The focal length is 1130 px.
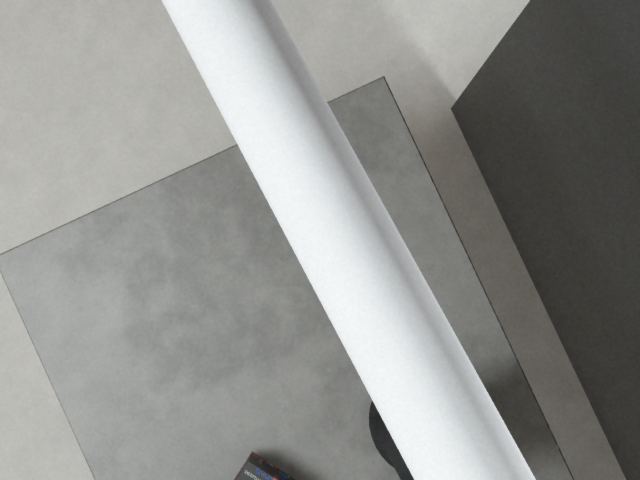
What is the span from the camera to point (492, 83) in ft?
5.869

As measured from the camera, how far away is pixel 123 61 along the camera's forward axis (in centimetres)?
225.2

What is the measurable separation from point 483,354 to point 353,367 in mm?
157

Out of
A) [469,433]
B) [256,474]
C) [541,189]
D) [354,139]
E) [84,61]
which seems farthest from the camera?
[84,61]

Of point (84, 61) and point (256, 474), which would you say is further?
point (84, 61)

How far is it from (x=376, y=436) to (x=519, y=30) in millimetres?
570

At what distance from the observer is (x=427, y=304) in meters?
0.819

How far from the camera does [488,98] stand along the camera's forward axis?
1867 mm

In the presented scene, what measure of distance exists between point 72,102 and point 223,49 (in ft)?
4.774

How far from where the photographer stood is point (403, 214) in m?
1.365

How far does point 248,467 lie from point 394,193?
0.366m

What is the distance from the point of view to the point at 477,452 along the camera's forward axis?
2.562 ft

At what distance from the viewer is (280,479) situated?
1.294m

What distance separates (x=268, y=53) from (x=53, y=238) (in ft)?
1.957

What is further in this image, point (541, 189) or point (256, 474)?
point (541, 189)

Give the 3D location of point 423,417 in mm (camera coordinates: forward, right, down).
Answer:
(790, 72, 124)

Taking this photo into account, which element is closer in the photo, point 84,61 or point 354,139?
point 354,139

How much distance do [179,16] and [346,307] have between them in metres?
0.267

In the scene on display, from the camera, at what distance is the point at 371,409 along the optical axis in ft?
4.347

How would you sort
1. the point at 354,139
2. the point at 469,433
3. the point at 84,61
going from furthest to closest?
the point at 84,61, the point at 354,139, the point at 469,433

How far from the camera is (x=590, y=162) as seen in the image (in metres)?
1.451

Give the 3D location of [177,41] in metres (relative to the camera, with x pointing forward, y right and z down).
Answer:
(2.254, -0.283, -0.395)

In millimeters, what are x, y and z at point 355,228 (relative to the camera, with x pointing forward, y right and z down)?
(821, 26, -8)
